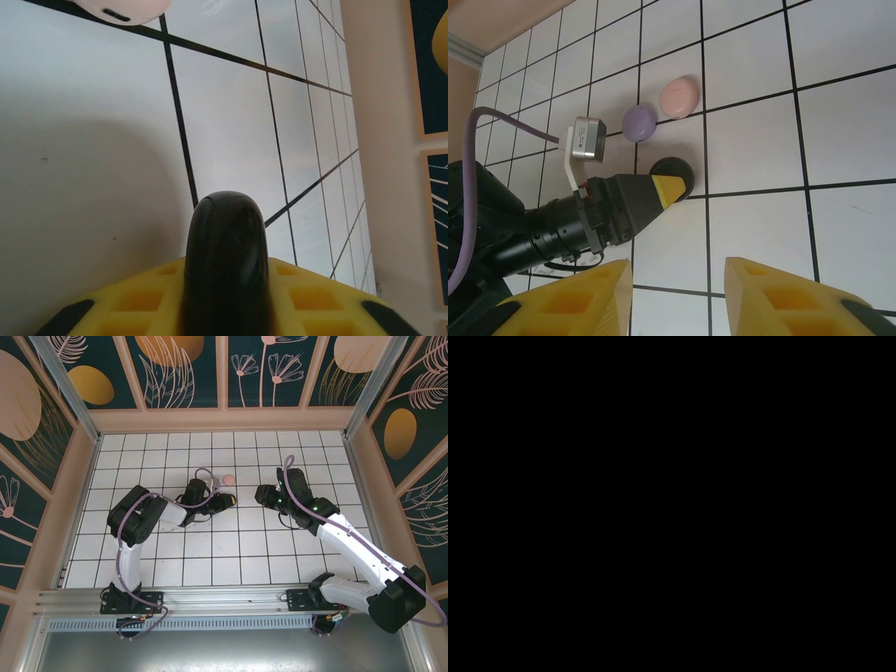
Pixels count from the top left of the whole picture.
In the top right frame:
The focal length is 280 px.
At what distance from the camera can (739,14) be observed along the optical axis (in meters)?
0.33

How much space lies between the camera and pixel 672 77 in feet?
1.19

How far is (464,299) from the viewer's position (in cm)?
22.3

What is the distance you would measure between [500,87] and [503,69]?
4.7 cm

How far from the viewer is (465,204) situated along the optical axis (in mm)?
189

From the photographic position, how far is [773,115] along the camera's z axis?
284mm

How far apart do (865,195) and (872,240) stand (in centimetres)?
3.6

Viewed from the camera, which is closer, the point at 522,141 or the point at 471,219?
the point at 471,219

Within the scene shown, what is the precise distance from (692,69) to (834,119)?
6.95 inches

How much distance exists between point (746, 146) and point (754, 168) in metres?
0.03

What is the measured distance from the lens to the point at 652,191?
257 mm

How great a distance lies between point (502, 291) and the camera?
0.25 m

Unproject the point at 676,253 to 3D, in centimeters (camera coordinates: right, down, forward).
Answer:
(0.5, 9.1, 30.6)

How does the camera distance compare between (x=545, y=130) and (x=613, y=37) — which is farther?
(x=545, y=130)

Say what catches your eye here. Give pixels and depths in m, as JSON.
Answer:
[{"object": "black charging case", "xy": [677, 170], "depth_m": 0.289}, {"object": "pink case", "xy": [679, 97], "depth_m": 0.327}, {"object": "tiles", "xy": [756, 140], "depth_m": 0.287}, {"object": "lilac case", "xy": [638, 122], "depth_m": 0.350}]

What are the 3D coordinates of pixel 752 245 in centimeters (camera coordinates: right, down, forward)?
(7.8, 7.2, 26.7)

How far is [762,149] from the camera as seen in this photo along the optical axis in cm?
28.2

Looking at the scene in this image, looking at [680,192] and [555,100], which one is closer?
[680,192]
